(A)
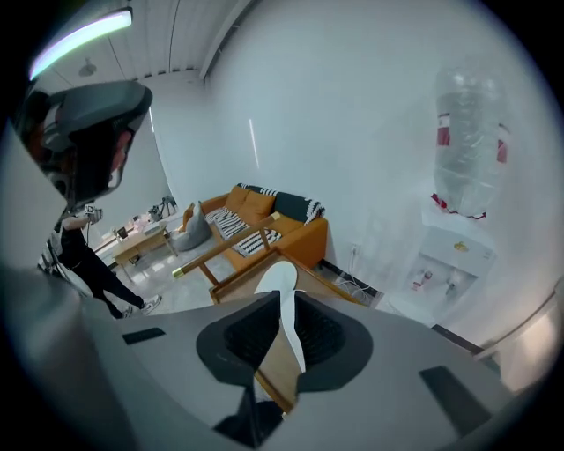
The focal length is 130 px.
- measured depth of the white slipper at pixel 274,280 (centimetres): 38.2
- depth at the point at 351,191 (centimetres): 72.4
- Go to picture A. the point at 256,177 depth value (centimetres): 152.4
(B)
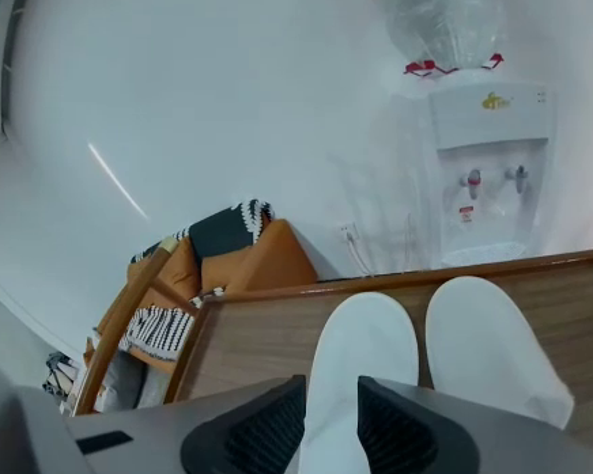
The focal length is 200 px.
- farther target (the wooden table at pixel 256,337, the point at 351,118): point at 351,118
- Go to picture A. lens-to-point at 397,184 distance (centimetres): 50.4
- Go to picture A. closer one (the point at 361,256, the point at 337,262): point at 361,256
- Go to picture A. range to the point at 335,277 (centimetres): 110.9
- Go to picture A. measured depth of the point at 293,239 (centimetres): 80.5
